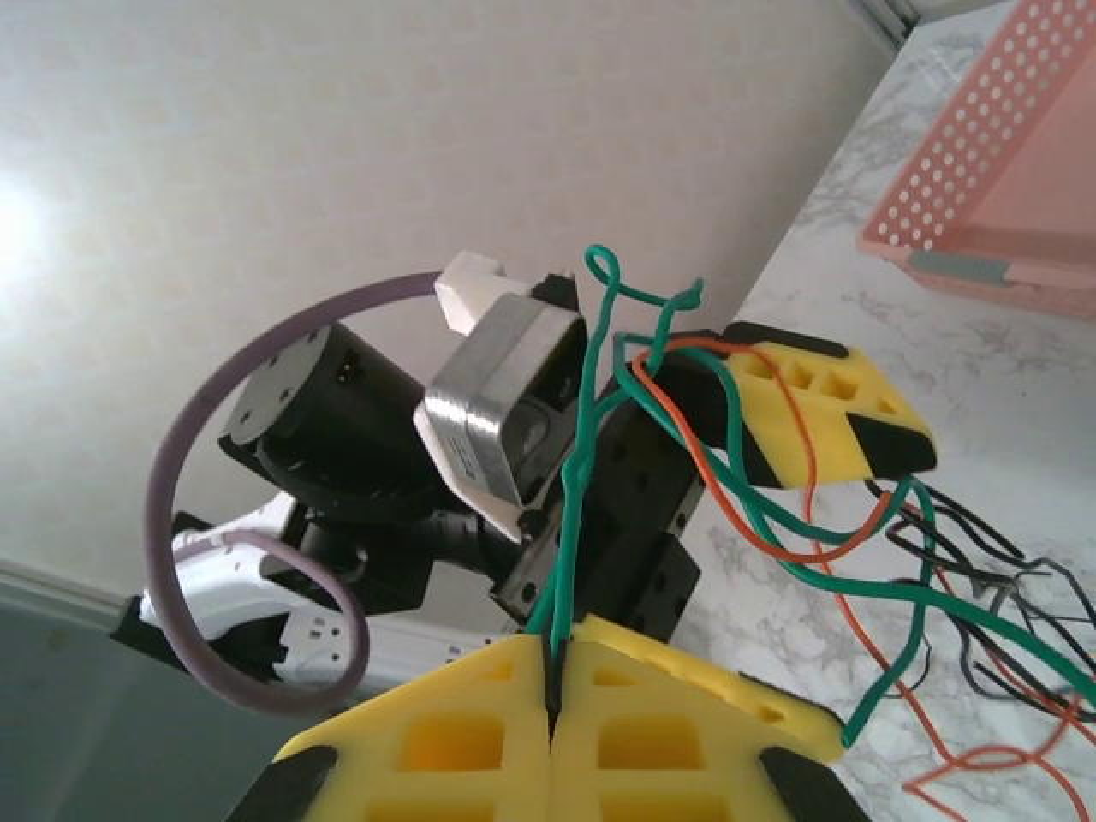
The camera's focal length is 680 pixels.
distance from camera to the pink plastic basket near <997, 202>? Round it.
55 centimeters.
